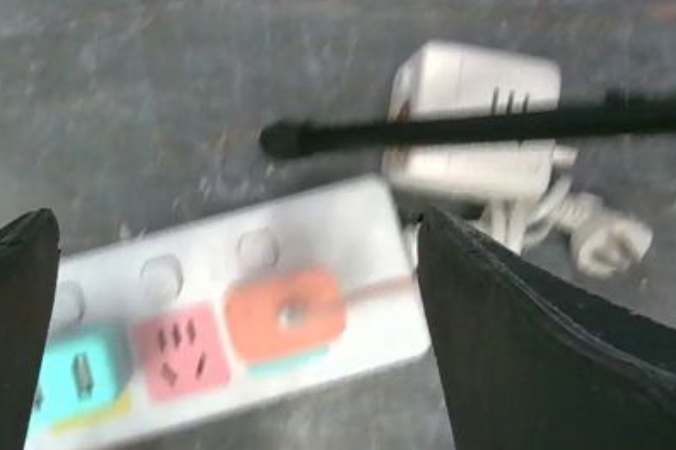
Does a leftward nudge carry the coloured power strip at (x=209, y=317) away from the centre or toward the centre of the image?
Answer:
Away from the centre
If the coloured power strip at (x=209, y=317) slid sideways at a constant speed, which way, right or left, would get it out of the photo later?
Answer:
Right
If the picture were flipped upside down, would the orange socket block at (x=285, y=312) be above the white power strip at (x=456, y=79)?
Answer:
Yes
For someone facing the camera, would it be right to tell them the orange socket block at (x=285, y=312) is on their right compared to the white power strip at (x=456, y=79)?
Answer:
Yes
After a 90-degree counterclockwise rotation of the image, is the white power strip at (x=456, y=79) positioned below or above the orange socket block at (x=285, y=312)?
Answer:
Above
